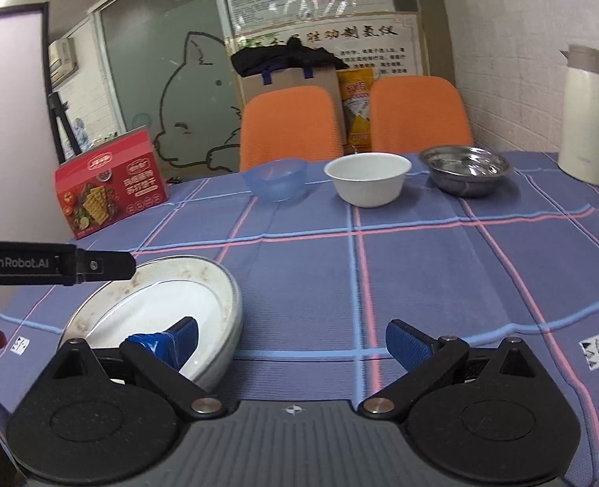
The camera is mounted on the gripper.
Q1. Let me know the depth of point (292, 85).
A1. 44.5in

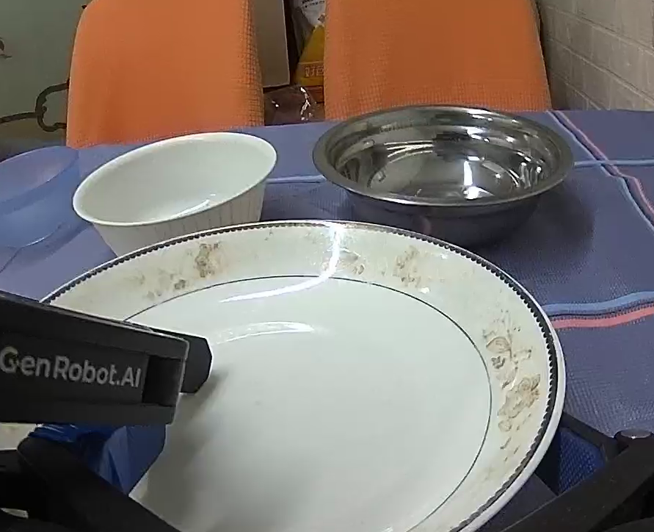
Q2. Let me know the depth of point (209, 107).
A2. 32.9in

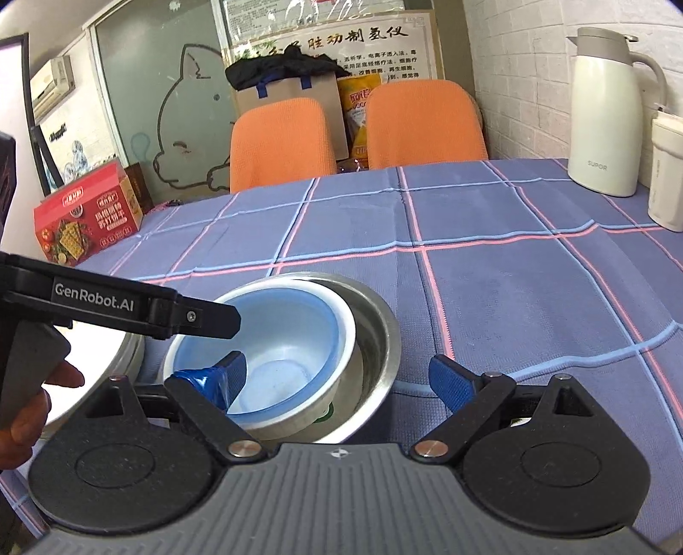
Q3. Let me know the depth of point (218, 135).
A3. 56.3in

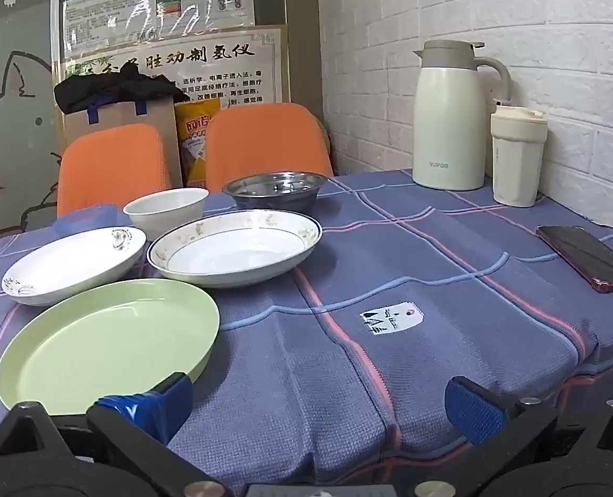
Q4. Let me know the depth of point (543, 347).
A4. 9.2in

